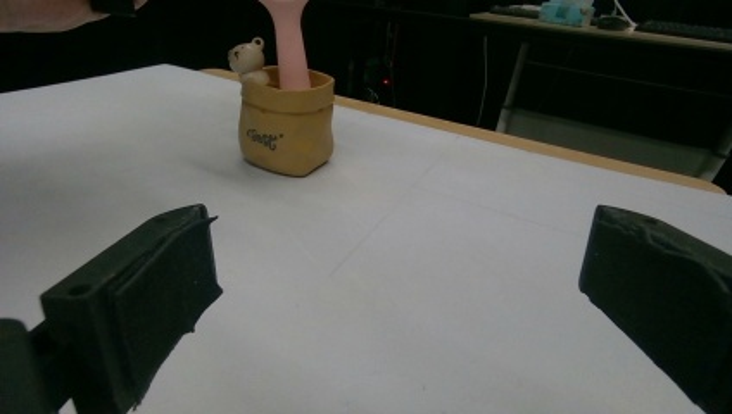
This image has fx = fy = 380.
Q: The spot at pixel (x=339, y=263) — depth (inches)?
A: 9.3 in
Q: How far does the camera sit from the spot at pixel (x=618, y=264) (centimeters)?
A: 7.6 cm
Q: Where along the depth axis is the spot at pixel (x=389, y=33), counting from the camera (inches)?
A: 73.9 in
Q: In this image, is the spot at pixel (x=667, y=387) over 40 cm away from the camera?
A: no
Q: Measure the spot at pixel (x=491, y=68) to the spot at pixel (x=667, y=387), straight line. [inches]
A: 63.4 in
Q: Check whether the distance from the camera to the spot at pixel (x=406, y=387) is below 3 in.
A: no
